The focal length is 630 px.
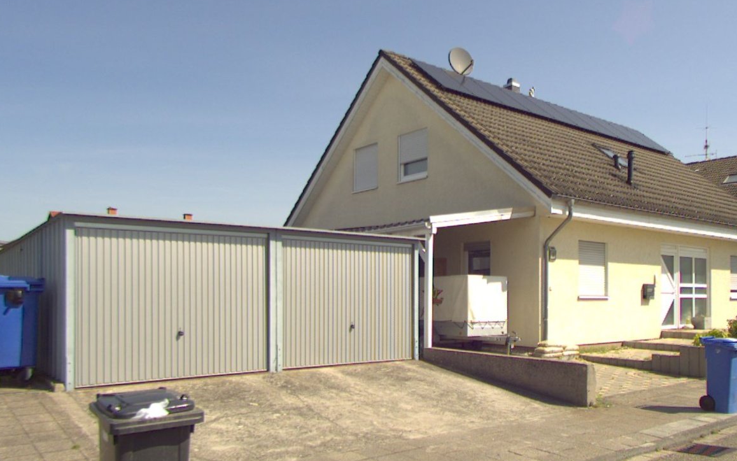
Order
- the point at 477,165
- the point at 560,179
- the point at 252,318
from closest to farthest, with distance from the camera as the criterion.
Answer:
the point at 252,318
the point at 560,179
the point at 477,165

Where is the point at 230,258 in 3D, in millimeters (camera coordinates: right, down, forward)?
(-1928, 389, 8922)

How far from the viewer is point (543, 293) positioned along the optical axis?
12979 millimetres

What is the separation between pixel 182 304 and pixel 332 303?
2.39 meters

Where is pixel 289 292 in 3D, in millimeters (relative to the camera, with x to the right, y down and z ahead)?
(-1171, 896, 9429)

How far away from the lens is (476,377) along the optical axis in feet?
31.5

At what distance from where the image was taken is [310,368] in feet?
31.1

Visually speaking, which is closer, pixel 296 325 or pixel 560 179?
pixel 296 325

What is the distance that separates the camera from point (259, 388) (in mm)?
8101

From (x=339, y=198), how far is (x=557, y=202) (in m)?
8.10

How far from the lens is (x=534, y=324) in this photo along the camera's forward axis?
13020 mm

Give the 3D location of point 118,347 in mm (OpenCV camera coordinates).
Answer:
(-3111, 1415, 7923)

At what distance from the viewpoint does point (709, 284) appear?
17.6 metres

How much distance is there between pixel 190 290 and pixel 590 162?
11015 mm

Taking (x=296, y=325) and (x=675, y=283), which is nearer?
(x=296, y=325)

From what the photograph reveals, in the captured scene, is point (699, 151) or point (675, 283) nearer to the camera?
point (675, 283)

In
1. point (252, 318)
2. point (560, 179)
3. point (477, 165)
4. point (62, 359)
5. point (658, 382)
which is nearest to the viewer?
point (62, 359)

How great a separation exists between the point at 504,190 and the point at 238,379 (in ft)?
25.3

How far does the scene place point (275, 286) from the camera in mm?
9258

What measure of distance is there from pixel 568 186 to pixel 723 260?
8.20 m

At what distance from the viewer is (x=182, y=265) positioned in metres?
8.50

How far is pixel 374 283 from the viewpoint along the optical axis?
10.4m

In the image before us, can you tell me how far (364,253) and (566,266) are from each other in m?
5.39
